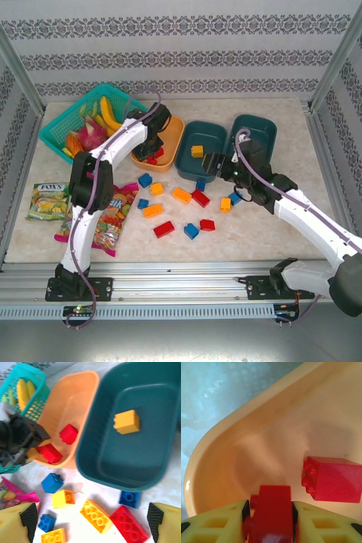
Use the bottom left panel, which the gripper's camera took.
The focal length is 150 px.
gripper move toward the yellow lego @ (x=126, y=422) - 68 millimeters to the right, then 3 millimeters up, then 216 millimeters forward
